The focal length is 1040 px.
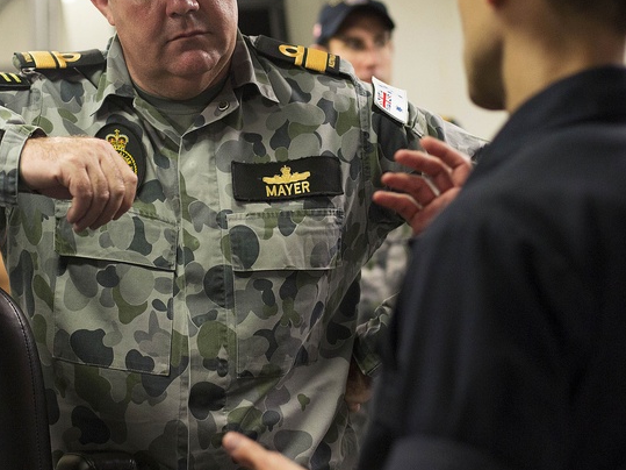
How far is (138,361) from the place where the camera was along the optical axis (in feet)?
4.57

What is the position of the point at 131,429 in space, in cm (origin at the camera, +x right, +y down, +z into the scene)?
(-24, 26, 140)

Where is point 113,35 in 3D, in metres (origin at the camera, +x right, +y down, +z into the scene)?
(-0.30, -0.30, 1.56)

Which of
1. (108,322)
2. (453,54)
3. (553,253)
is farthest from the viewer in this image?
(453,54)

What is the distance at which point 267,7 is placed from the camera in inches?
129

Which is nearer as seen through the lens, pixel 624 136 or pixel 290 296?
pixel 624 136

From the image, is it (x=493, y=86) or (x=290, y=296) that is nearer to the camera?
(x=493, y=86)

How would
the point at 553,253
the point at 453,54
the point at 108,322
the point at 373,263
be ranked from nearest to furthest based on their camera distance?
the point at 553,253, the point at 108,322, the point at 373,263, the point at 453,54

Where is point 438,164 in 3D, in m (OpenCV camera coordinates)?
(0.14, -0.08, 1.15)

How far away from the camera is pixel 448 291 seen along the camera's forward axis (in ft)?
2.24

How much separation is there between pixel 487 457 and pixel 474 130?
3.90 meters

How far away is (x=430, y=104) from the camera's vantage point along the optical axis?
4.55 m

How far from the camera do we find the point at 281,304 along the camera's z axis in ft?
4.74

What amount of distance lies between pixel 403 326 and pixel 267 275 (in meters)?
0.72

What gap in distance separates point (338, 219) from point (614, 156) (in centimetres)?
78

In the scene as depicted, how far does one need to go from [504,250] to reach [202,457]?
0.83m

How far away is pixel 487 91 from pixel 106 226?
28.8 inches

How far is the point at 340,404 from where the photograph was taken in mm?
1512

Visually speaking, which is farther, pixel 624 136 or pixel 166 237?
pixel 166 237

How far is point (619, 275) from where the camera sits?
2.29 feet

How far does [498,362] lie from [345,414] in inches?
35.4

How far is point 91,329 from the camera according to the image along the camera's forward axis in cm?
140

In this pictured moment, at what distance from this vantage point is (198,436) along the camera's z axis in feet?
4.59
